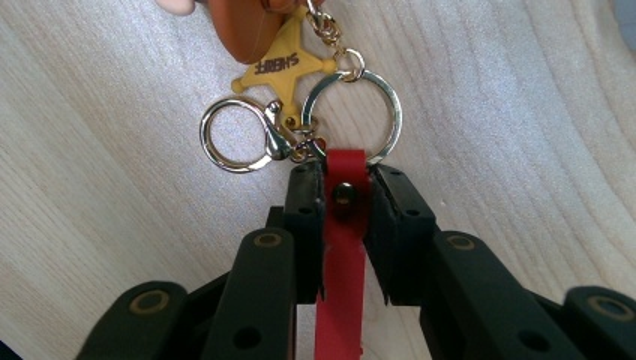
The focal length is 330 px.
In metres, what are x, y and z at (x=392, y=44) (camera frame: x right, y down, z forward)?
(0.022, -0.039, 0.094)

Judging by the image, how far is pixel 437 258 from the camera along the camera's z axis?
6.9cm

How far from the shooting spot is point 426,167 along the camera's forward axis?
10.7 centimetres

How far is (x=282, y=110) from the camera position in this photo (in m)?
0.101

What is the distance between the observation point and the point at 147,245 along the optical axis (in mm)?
121

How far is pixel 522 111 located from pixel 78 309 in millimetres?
181

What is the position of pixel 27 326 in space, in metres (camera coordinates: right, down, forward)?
(-0.123, 0.062, 0.137)

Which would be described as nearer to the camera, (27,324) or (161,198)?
(161,198)

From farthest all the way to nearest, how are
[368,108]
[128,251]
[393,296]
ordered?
1. [128,251]
2. [368,108]
3. [393,296]

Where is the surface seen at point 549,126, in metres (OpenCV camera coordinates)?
(0.073, -0.017, 0.101)

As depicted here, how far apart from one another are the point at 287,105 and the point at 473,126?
0.058m

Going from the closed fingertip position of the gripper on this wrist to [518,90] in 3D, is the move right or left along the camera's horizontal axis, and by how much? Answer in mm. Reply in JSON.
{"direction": "right", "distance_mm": 52}

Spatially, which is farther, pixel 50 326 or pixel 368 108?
pixel 50 326

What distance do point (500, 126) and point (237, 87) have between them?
0.082 m

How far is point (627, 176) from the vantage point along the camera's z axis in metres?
0.107

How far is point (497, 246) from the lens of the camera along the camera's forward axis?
117 millimetres

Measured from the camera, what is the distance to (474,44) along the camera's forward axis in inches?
3.68

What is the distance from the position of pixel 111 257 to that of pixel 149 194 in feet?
0.108

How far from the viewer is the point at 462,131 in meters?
0.103

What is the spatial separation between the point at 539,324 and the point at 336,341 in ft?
0.214

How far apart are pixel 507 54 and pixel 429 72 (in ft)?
0.074

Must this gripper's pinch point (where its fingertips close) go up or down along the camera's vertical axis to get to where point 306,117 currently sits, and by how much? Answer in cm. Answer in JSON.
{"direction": "up", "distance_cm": 2.6}

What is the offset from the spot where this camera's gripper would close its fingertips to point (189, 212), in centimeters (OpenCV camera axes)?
(-5.4, 0.5, 0.3)

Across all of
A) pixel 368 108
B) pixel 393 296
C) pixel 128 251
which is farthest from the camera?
pixel 128 251

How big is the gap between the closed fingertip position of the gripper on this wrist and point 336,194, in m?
0.023

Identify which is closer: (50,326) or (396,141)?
(396,141)

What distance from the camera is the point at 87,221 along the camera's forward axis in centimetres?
11.9
